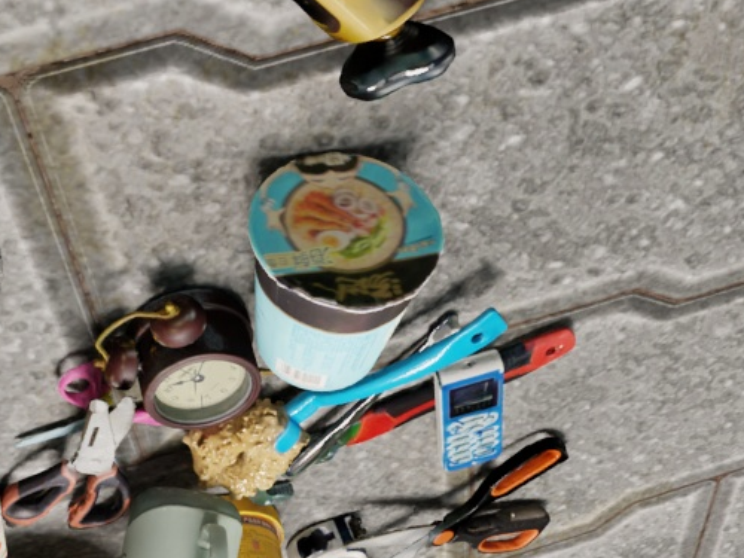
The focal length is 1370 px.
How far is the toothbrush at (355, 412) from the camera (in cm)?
97.9
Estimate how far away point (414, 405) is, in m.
1.01
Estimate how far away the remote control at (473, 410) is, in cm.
100.2
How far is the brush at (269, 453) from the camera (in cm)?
94.4
